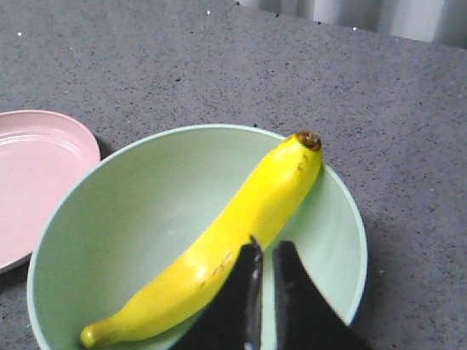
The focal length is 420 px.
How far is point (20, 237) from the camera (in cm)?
36.1
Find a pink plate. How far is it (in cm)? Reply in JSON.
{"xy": [40, 151], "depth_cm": 42.8}
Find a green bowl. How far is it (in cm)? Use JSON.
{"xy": [133, 215], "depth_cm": 32.0}
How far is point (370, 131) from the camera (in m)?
0.441
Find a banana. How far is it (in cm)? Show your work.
Location: (278, 184)
Edge pixels: (118, 342), (321, 149)
Apparent span = √((321 − 118)² + (342 − 149)²) = 280 px
Physical span ≈ 17.4 cm
Depth = focal length × physical span / apparent span = 420 × 17.4 / 280 = 26.1 cm
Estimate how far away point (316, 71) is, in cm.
51.9
